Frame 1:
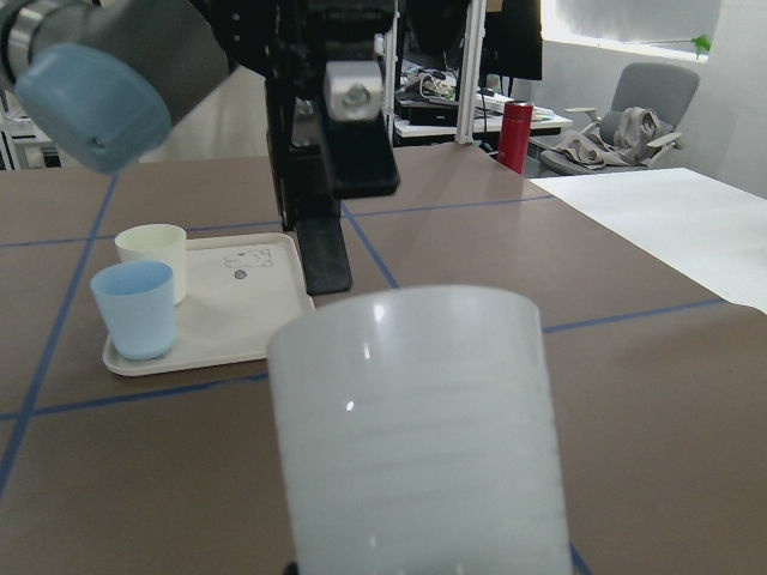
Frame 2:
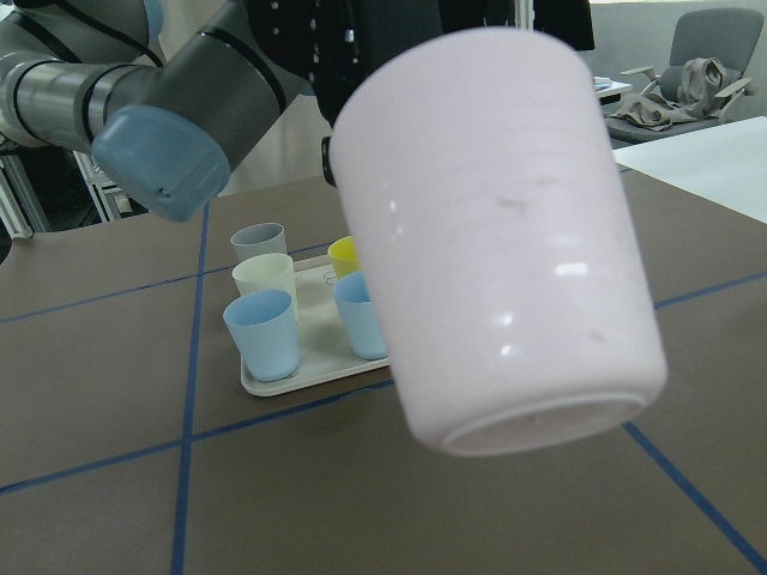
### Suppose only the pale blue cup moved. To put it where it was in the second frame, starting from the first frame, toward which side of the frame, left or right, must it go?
right

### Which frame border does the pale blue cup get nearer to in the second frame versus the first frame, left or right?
right

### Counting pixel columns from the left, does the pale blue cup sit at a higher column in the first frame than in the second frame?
no

